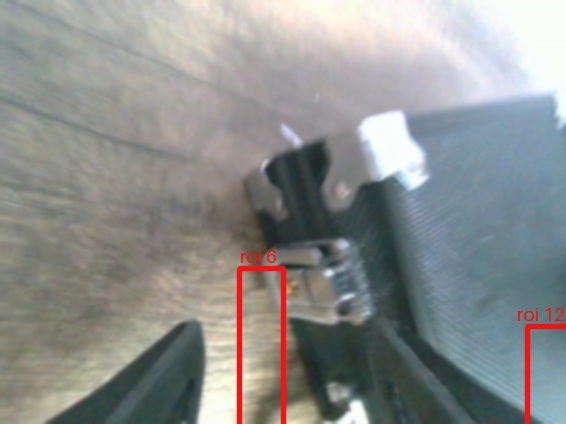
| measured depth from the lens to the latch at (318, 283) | 0.103 m |
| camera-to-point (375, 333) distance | 0.091 m |
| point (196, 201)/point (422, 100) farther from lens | point (422, 100) |
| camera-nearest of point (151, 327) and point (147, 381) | point (147, 381) |
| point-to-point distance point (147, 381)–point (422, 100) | 0.232 m |
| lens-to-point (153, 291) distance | 0.112 m |
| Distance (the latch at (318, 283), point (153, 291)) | 0.054 m |
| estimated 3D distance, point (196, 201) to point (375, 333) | 0.075 m |
